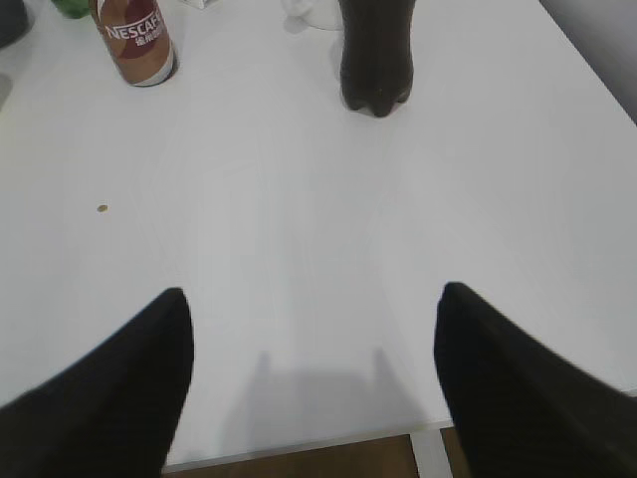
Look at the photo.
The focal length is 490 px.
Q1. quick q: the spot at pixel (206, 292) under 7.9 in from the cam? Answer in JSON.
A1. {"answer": false}

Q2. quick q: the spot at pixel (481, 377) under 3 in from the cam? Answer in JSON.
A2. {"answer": false}

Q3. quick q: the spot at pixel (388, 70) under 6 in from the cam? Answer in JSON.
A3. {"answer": false}

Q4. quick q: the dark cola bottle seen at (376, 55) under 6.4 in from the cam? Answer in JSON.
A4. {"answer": false}

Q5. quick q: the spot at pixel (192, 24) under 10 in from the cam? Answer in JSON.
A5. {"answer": false}

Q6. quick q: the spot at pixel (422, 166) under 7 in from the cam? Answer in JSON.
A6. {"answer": false}

